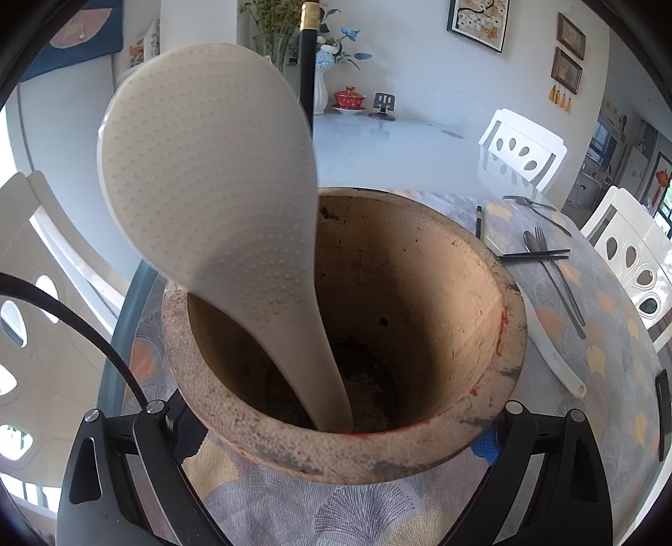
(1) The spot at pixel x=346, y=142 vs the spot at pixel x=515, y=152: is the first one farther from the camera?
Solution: no
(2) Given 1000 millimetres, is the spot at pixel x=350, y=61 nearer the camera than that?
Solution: yes
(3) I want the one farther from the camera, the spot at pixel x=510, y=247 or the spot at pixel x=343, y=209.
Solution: the spot at pixel x=510, y=247
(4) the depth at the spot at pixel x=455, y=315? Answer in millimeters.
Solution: approx. 83 millimetres
